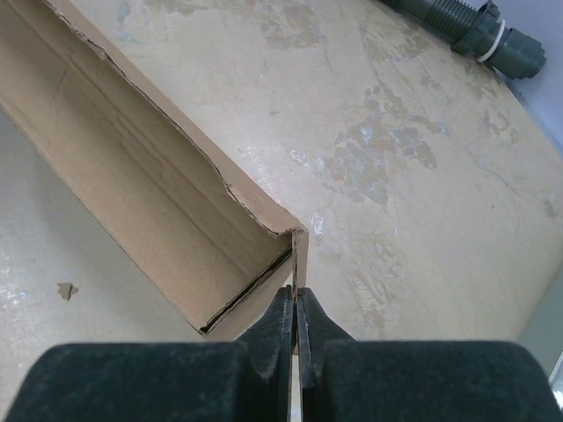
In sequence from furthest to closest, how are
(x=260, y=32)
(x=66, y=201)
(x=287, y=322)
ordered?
(x=260, y=32), (x=66, y=201), (x=287, y=322)

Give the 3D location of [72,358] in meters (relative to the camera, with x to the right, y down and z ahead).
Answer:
(-0.018, 0.013, 0.034)

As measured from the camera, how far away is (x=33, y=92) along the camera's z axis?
7.33 inches

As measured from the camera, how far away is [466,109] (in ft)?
1.569

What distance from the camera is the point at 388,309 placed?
357 mm

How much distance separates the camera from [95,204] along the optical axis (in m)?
0.170

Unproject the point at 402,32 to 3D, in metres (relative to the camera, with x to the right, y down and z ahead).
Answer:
(0.166, -0.246, 0.517)

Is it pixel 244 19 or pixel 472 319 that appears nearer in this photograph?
pixel 472 319

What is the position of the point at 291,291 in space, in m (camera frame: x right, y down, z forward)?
(0.004, 0.028, 0.134)

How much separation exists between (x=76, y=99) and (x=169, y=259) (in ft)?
0.299

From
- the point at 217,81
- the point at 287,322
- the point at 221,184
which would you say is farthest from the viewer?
the point at 217,81

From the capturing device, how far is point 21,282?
322 mm

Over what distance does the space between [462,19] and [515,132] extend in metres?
0.162

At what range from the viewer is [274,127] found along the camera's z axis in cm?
42.1

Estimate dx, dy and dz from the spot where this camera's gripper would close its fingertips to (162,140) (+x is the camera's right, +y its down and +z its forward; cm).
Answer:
(-5.9, -6.0, 2.6)

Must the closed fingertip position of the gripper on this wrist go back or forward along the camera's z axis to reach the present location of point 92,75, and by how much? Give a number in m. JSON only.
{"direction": "forward", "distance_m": 0.038}

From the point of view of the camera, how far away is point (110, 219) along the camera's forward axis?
0.167 m

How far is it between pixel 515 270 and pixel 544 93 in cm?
26.7

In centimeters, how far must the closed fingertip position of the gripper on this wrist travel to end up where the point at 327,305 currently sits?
21.5

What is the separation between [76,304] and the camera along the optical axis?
321 millimetres

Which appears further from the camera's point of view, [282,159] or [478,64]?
[478,64]

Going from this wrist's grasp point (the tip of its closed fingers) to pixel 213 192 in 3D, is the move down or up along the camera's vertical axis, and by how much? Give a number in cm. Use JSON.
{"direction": "up", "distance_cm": 3.6}

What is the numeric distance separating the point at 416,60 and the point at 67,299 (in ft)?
1.584

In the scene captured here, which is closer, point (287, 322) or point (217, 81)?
point (287, 322)

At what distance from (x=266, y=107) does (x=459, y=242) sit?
25.7 cm

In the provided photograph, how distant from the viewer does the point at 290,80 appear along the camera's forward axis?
45.2cm
